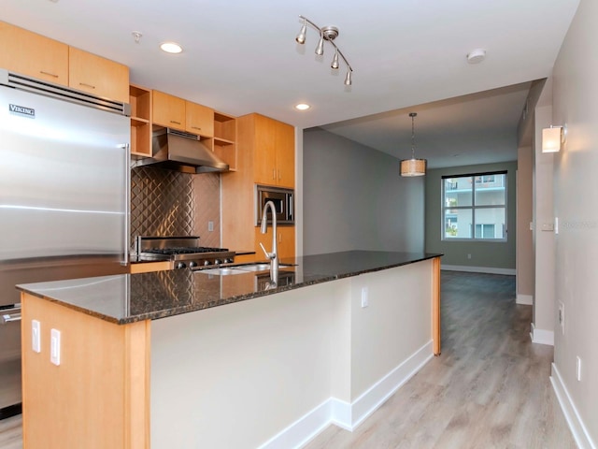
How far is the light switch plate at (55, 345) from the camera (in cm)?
139.2
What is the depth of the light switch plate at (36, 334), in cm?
151.4
